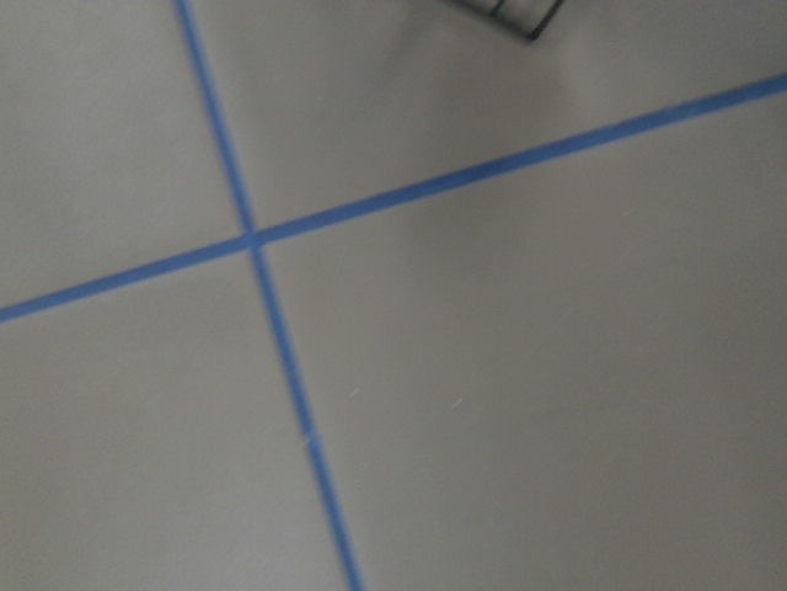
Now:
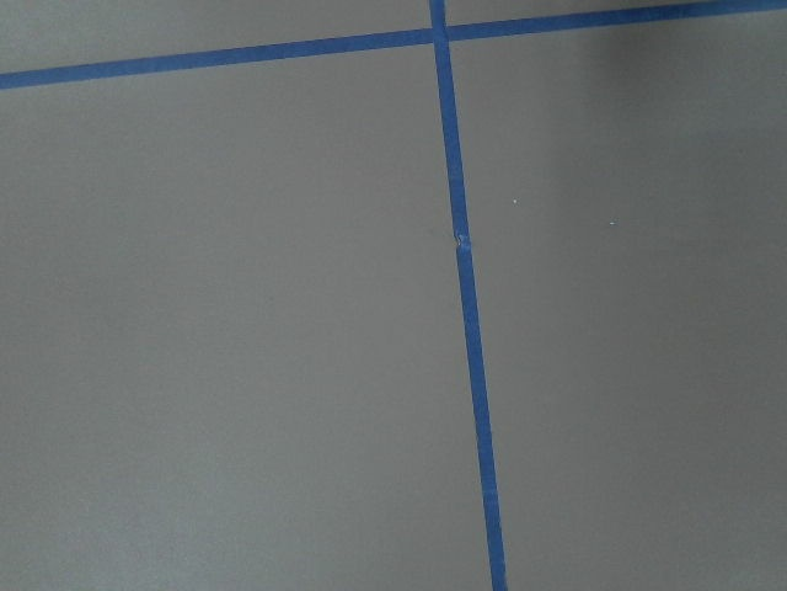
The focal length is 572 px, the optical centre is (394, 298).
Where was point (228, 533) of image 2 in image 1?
out of view
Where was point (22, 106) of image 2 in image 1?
out of view
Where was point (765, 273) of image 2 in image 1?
[732, 342]
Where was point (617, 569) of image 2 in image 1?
out of view
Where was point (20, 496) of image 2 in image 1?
out of view
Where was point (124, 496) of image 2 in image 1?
out of view
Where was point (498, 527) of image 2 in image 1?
out of view
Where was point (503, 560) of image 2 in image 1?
out of view
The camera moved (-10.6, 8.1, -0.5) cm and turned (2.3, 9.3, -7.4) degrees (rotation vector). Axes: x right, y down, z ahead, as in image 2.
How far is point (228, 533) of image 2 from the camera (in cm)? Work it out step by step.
In image 1: out of view, so can't triangulate
Depth by eye ≈ 37.7 cm
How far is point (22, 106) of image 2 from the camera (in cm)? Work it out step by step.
In image 1: out of view, so can't triangulate
Depth by eye ≈ 37.0 cm
